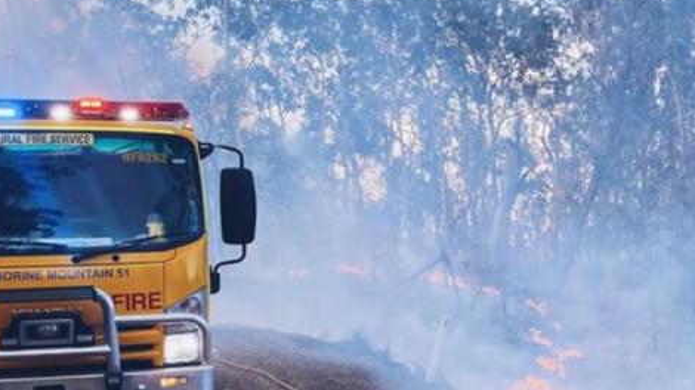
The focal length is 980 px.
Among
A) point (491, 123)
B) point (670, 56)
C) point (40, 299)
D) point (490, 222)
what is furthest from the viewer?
point (490, 222)

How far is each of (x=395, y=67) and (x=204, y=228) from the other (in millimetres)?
34013

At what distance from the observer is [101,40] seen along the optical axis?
158ft

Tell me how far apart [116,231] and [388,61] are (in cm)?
3444

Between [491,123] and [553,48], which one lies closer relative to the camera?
[553,48]

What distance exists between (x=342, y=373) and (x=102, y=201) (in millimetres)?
9032

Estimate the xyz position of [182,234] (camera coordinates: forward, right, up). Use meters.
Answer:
(7.52, -1.22, -0.30)

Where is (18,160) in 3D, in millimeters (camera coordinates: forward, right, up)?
(7498, -2364, 238)

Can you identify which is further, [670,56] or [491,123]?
[491,123]

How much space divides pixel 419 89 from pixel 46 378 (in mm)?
35979

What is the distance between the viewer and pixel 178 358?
721 centimetres

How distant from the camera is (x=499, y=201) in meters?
49.3

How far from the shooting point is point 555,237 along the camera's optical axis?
41622 mm

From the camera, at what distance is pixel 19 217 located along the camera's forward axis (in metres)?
7.32

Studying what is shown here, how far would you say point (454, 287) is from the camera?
33.4m

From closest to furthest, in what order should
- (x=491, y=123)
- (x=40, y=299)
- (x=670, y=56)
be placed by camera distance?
(x=40, y=299)
(x=670, y=56)
(x=491, y=123)

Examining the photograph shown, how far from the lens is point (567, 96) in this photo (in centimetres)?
3604

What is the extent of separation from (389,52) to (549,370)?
1710cm

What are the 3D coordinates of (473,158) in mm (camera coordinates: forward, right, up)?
(45546, 5875, 1678)

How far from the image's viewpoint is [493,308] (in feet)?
112

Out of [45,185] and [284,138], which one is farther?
[284,138]

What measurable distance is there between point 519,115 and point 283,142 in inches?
447

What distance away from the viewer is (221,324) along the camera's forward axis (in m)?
31.0
